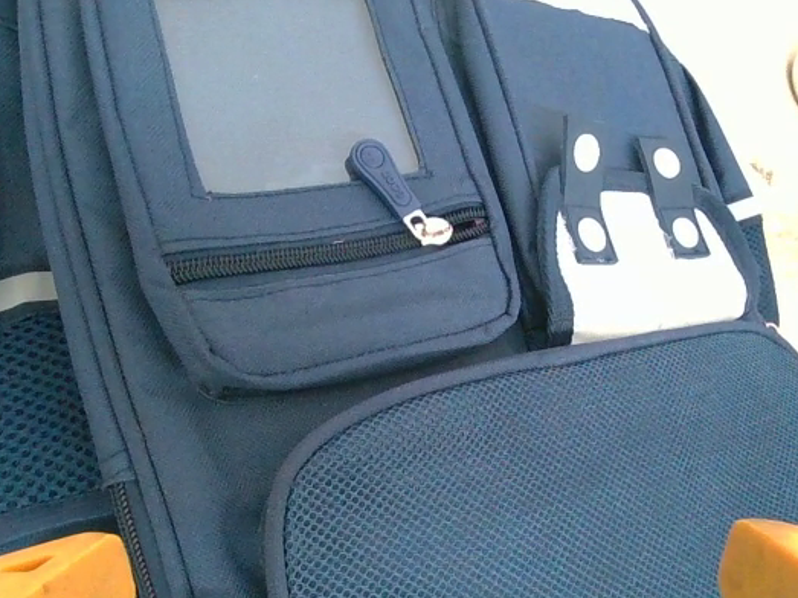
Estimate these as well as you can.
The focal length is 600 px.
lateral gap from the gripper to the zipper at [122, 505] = 74 mm left
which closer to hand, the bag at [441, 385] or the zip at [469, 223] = The bag
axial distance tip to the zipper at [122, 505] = 44 mm
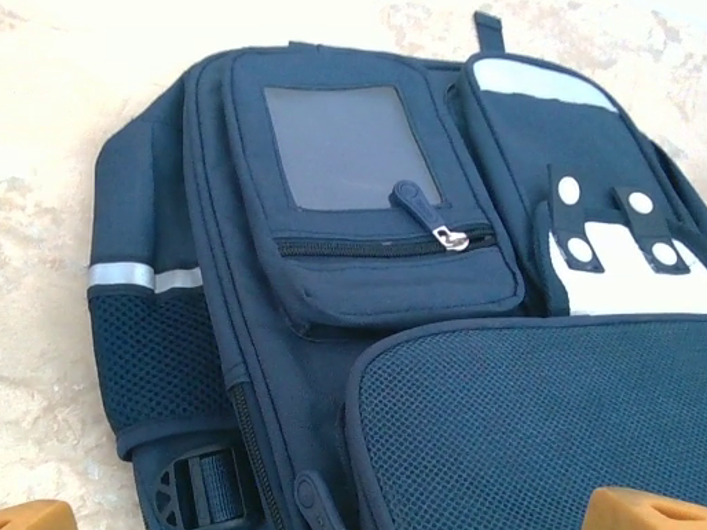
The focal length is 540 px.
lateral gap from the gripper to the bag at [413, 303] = 36 mm right
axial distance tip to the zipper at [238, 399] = 93 mm
